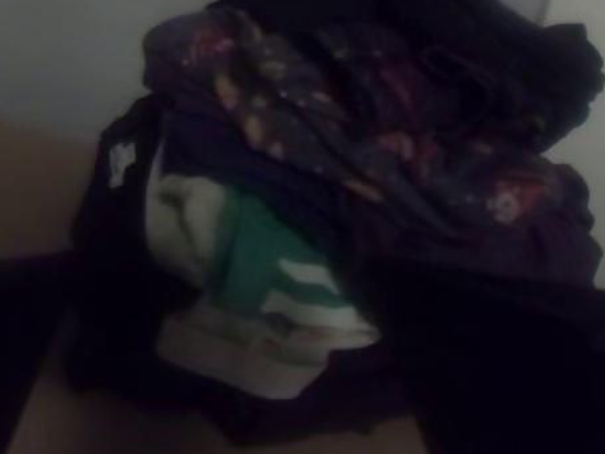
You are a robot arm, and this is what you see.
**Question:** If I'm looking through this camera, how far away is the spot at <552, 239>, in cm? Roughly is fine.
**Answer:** 27 cm.

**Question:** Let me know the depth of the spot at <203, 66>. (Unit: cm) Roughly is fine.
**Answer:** 22 cm.

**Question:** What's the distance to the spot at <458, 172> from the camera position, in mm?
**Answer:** 203 mm.

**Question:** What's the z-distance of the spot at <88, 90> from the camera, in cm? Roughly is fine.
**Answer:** 59 cm.

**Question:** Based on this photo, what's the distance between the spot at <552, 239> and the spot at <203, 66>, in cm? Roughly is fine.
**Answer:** 24 cm.

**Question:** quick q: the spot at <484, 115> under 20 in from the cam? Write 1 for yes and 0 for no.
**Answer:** 1

